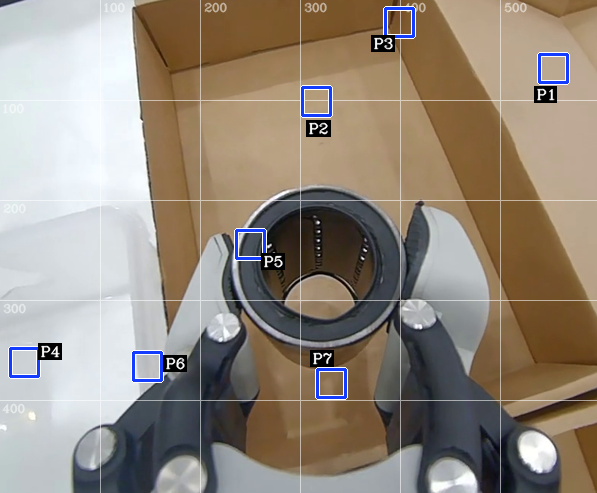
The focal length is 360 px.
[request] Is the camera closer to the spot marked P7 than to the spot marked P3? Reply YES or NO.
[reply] YES
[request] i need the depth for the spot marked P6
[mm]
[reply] 152 millimetres
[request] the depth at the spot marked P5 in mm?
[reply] 112 millimetres
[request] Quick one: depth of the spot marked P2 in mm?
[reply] 298 millimetres
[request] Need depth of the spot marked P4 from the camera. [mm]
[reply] 258 millimetres
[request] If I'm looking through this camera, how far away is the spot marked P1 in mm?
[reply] 264 millimetres
